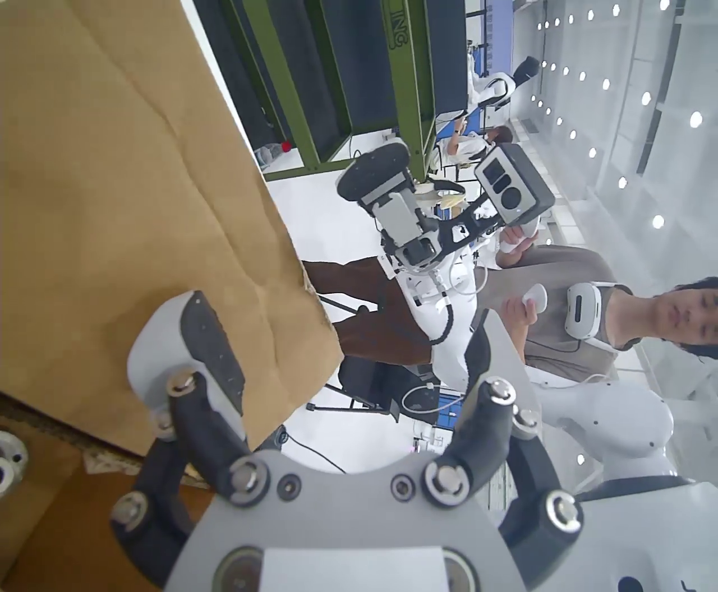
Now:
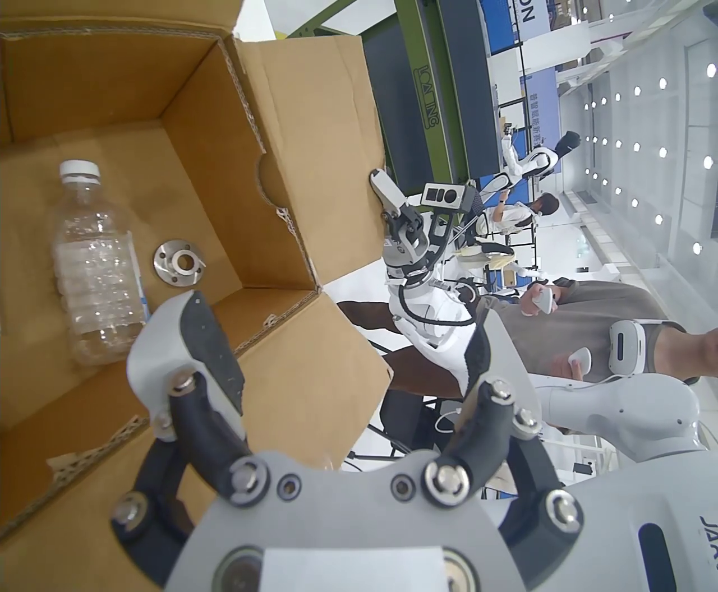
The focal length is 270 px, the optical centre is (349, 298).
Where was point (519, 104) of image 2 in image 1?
[478, 17]
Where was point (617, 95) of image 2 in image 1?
[570, 17]
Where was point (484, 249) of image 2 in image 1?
[436, 187]
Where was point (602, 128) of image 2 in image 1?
[552, 52]
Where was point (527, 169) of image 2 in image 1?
[484, 96]
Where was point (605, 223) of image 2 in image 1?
[544, 154]
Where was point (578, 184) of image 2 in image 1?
[523, 111]
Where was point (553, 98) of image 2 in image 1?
[508, 12]
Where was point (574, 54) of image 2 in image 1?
out of view
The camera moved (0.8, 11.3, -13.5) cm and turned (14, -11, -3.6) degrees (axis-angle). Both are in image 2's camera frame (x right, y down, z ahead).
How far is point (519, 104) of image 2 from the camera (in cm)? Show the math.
Match in image 1: (478, 17)
Lens distortion: too large to triangulate
Depth ≈ 366.4 cm
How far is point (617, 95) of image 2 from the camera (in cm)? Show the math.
Match in image 1: (570, 17)
Lens distortion: too large to triangulate
Depth ≈ 479.1 cm
